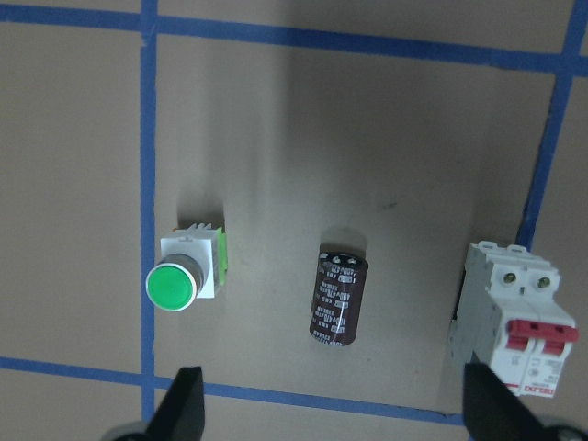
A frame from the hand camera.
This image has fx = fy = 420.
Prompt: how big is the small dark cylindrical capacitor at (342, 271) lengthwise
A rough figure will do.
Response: 6 cm.

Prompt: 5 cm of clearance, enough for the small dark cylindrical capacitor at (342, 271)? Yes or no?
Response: Yes.

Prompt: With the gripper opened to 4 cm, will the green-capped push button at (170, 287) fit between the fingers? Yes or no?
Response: Yes.

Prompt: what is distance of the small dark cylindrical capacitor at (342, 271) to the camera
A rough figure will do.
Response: 25 cm.

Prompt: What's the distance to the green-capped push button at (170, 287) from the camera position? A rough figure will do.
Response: 23 cm.

